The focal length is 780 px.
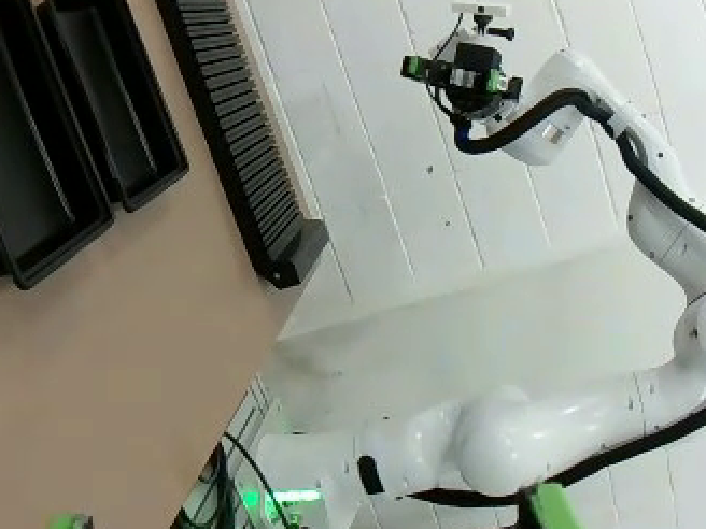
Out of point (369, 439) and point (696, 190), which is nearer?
point (369, 439)

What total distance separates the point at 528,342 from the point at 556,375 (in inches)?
5.10

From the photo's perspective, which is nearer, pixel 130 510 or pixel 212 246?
pixel 130 510

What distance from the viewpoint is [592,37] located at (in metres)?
1.889

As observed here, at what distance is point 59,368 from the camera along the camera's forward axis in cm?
49.1

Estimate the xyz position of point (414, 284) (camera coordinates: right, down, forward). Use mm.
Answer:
(171, 56, 2156)

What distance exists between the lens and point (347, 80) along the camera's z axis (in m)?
2.007

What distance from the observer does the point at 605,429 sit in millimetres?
931

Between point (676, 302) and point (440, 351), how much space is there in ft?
2.209

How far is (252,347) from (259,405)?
31.7 centimetres

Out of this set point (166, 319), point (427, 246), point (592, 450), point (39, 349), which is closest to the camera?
point (39, 349)

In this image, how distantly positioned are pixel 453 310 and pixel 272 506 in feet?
3.930

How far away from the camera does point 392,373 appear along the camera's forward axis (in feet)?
7.166

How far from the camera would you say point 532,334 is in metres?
2.094

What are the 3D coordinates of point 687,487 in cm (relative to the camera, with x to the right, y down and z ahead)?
(109.6, 72.2, 231.3)

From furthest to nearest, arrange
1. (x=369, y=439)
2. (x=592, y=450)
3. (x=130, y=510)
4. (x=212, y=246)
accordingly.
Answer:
(x=369, y=439) > (x=592, y=450) > (x=212, y=246) > (x=130, y=510)

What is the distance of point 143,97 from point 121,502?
0.358m

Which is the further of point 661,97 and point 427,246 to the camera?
point 427,246

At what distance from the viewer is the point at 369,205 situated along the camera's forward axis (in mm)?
2104

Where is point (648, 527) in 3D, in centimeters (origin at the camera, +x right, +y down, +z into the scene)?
(99.7, 87.9, 238.4)

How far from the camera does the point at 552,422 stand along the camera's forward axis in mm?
941

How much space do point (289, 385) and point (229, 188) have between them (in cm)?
146.7

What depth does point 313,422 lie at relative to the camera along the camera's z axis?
7.454ft
